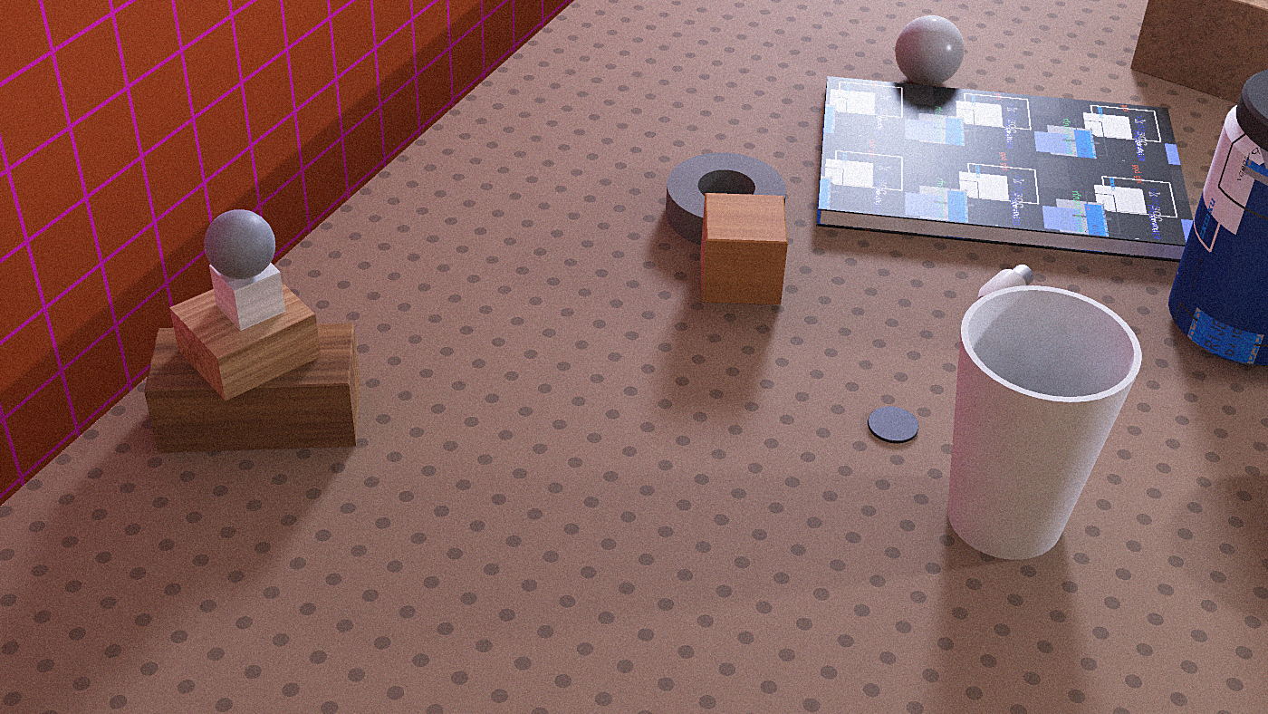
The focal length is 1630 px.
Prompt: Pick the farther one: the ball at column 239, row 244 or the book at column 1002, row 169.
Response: the book

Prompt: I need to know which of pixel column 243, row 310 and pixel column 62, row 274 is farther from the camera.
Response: pixel column 62, row 274

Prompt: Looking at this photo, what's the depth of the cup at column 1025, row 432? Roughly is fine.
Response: 67cm

